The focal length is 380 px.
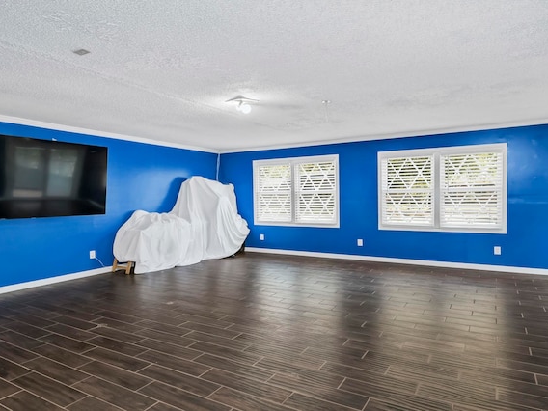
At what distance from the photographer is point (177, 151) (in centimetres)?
750

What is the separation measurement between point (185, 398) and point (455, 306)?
3.03 meters

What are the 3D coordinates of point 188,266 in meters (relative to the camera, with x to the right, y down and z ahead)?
(-1.48, 1.06, 6.49)

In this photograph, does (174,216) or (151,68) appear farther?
(174,216)

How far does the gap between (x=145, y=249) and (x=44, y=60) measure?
11.7 feet

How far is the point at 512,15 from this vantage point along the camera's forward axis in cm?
223

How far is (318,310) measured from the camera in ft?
12.9

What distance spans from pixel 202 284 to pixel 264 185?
11.0 feet

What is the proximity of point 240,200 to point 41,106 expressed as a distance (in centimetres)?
458

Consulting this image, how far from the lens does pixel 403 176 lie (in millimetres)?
6514

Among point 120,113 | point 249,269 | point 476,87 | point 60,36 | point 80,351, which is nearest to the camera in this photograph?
point 60,36

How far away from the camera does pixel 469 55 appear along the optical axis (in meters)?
2.85

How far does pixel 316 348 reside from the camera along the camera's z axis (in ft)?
9.69

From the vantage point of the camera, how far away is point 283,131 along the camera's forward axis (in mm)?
6164

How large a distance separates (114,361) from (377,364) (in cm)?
191

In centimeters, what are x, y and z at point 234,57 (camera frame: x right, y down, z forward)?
(-30, -113, 285)

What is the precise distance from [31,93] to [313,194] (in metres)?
4.99

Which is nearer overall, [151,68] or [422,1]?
[422,1]

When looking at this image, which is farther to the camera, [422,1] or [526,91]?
[526,91]

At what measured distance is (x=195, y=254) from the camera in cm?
691

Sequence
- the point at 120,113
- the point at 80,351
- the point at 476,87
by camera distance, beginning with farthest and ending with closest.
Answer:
1. the point at 120,113
2. the point at 476,87
3. the point at 80,351

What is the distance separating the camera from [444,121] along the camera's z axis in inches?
212

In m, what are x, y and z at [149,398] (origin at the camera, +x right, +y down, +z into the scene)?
(-0.75, 1.16, 2.25)
